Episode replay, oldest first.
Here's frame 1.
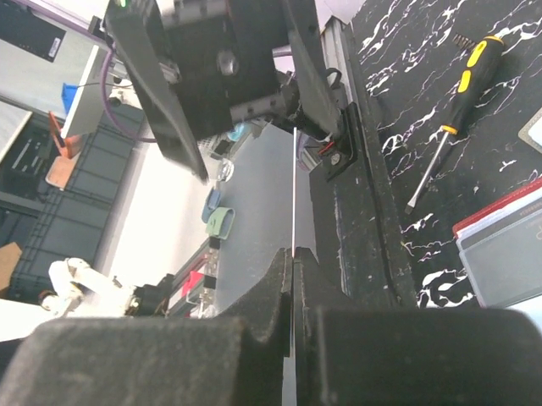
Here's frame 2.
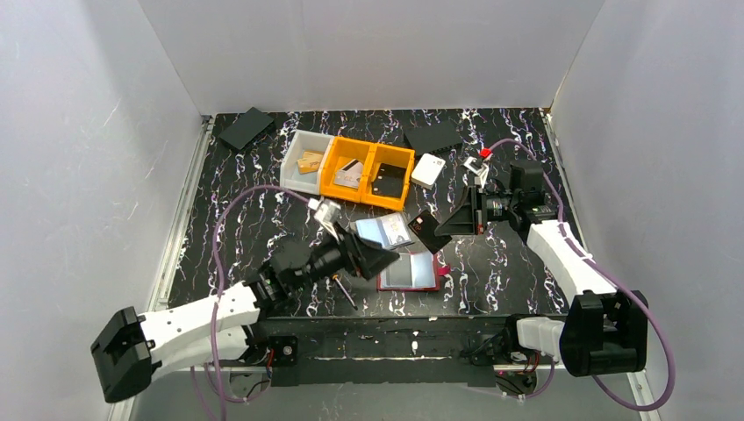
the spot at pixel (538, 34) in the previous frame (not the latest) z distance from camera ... 33.6 cm.
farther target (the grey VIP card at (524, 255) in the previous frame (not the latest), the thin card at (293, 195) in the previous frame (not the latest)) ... The thin card.
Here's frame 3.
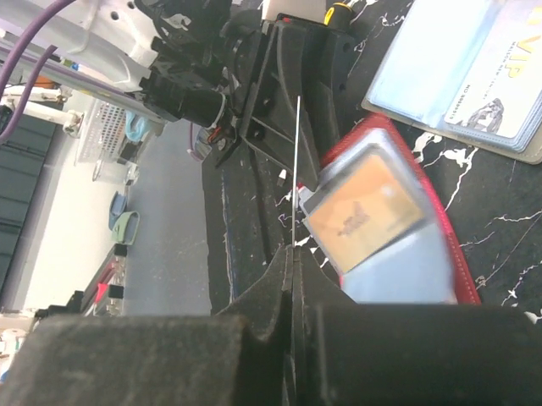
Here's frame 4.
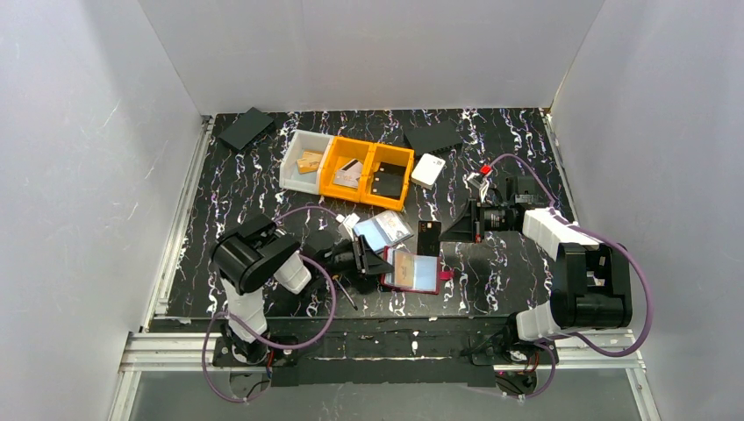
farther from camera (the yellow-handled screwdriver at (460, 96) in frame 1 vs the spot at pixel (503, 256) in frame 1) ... The yellow-handled screwdriver at (460, 96) in frame 1.
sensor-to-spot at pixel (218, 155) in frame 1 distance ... 117.5 cm.
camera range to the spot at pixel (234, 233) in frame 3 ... 48.0 cm.
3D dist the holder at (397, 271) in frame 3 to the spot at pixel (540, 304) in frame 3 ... 8.2 cm.
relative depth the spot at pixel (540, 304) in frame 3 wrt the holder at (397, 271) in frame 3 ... -5.9 cm.
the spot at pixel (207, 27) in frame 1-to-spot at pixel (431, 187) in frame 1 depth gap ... 11.8 cm.
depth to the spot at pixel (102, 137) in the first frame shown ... 271.1 cm.
